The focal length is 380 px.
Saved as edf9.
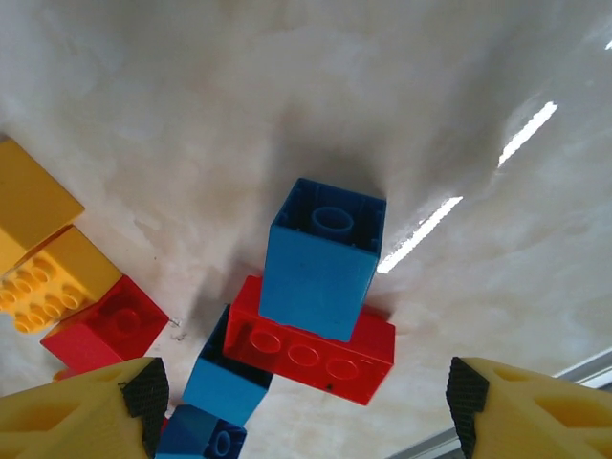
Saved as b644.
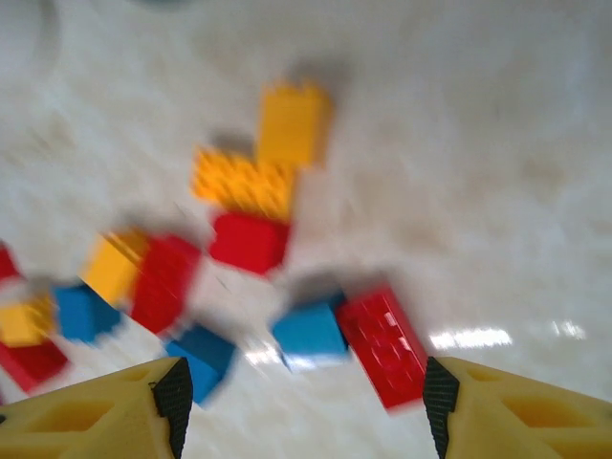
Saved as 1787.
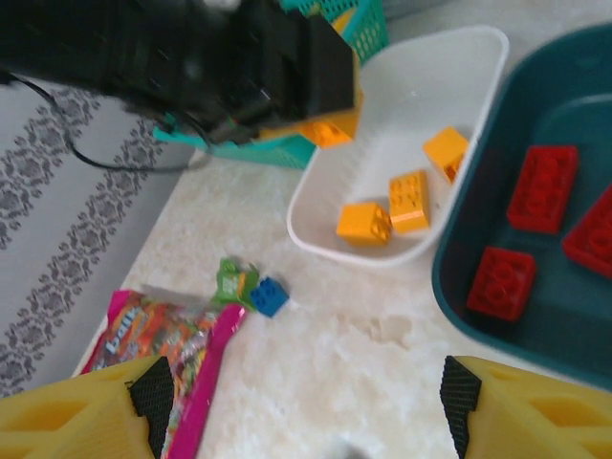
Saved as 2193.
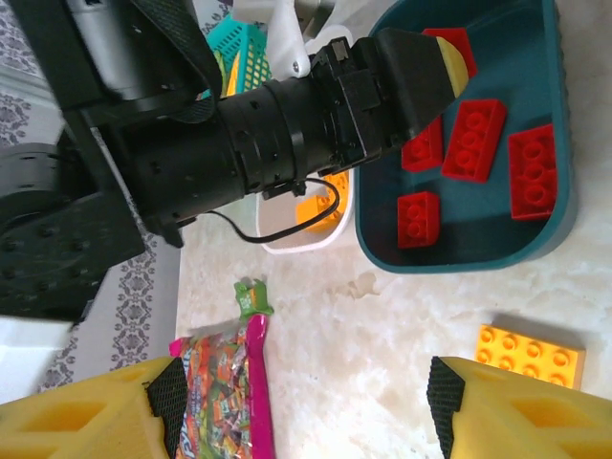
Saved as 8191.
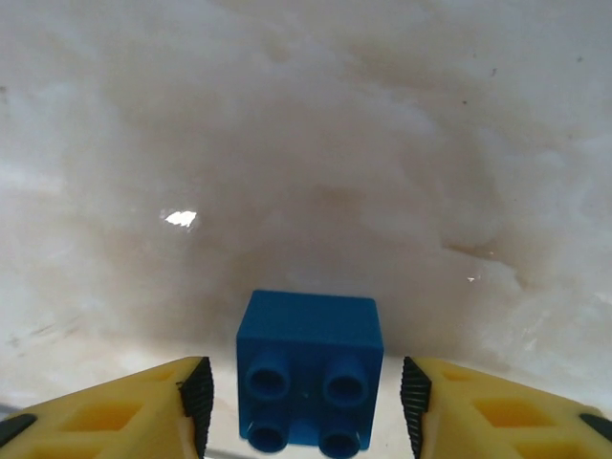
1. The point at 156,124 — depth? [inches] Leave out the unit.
3.3
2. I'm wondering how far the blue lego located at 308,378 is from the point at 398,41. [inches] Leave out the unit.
2.9
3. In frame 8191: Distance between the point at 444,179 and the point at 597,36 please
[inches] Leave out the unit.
1.5
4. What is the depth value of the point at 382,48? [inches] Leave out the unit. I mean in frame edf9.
4.0
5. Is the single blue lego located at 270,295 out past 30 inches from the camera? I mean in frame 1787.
Nope.
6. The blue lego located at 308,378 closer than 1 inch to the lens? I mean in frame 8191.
Nope.
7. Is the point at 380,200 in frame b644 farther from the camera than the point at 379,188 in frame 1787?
Nope.
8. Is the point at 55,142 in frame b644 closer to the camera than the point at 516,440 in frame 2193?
Nope.
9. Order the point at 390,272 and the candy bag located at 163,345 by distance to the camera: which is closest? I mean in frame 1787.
point at 390,272
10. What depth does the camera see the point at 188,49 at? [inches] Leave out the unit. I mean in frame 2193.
6.3
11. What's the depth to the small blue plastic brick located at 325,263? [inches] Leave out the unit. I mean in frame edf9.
4.2
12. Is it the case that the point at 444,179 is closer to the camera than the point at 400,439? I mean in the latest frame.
Yep.
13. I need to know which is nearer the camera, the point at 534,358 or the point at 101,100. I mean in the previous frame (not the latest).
point at 101,100
